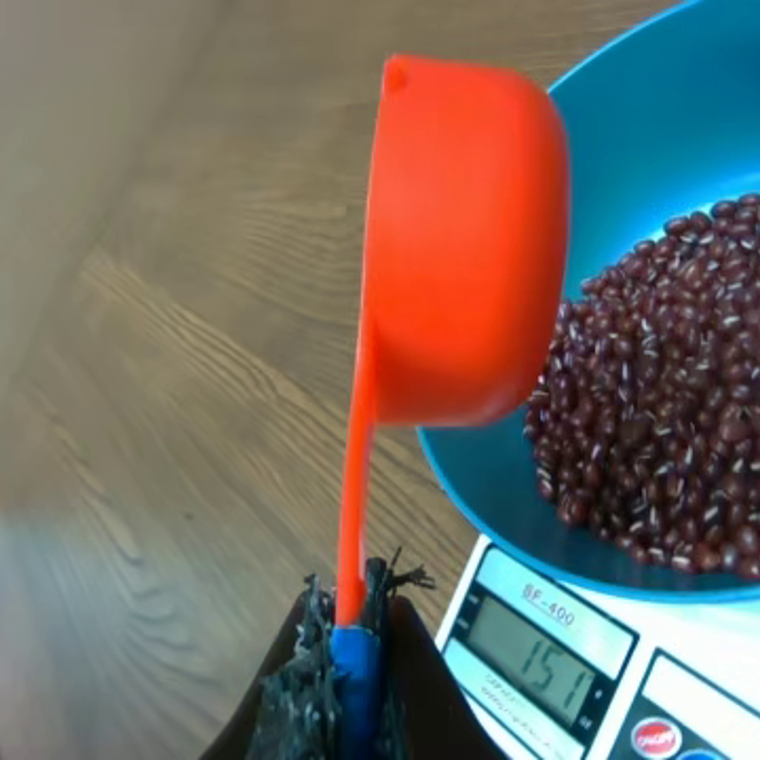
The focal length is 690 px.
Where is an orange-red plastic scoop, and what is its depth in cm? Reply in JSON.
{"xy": [467, 207], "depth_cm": 9.8}
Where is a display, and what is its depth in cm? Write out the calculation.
Location: (509, 642)
Opposite edges: (475, 620), (584, 700)
Span in pixels = √((584 − 475)² + (700 − 620)²) = 135 px
Physical span ≈ 4.9 cm
Distance from the camera = focal length × physical span / span in pixels = 690 × 4.9 / 135 = 25.0 cm
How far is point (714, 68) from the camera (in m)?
0.203
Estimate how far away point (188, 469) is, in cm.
48.1
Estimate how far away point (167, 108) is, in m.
0.822
